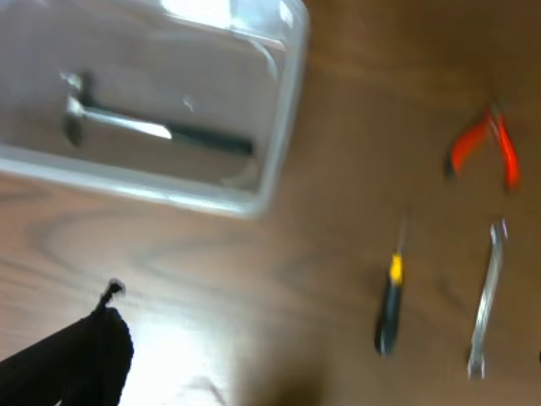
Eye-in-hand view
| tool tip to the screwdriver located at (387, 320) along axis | 281 millimetres |
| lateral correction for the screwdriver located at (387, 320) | right |
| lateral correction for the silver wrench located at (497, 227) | right |
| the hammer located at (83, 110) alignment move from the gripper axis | left by 247 millimetres / down by 39 millimetres |
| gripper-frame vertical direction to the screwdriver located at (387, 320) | down |
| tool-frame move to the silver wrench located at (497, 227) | right by 176 millimetres / down by 170 millimetres / forward by 342 millimetres |
